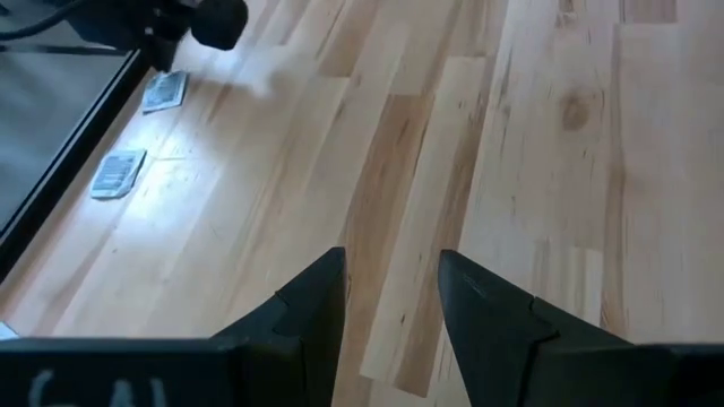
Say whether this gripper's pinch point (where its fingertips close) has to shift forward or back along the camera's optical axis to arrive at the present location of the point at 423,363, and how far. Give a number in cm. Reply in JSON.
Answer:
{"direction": "forward", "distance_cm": 11.7}

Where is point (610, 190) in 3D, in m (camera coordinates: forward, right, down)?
(0.245, 0.166, -0.012)

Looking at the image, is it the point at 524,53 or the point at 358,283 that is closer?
the point at 358,283

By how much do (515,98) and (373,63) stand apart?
0.454ft

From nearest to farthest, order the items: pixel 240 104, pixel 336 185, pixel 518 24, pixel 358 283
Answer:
pixel 358 283 → pixel 336 185 → pixel 518 24 → pixel 240 104

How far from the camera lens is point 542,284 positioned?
23.0cm

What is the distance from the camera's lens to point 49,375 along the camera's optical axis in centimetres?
3.4

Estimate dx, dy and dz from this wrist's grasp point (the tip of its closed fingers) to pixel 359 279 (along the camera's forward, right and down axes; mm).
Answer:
(152, -14, 32)

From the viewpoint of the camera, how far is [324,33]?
1.306 ft

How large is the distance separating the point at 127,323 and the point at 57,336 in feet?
0.23

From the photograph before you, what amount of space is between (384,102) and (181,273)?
22.8cm

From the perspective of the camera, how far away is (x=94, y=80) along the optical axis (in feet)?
1.69

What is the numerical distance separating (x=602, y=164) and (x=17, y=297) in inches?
19.88

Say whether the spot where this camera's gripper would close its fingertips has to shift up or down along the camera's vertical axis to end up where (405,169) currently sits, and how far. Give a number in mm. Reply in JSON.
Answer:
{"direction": "up", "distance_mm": 50}

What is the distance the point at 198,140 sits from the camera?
370mm

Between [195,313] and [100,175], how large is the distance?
0.21 metres

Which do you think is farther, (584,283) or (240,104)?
(240,104)

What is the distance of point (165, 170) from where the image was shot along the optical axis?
0.36 meters

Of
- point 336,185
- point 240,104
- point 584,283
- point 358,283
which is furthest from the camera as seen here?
point 240,104

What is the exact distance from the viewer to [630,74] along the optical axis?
0.925 feet

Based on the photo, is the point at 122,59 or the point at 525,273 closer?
the point at 525,273

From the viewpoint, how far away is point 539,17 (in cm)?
33.2

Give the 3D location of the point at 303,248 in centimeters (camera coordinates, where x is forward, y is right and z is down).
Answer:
(28.4, -4.7, 3.1)

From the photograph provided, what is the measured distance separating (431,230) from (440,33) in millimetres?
207

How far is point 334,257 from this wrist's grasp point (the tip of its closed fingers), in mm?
22

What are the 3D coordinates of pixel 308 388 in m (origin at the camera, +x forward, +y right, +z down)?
(0.061, -0.009, 0.030)

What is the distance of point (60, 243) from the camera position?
0.35m
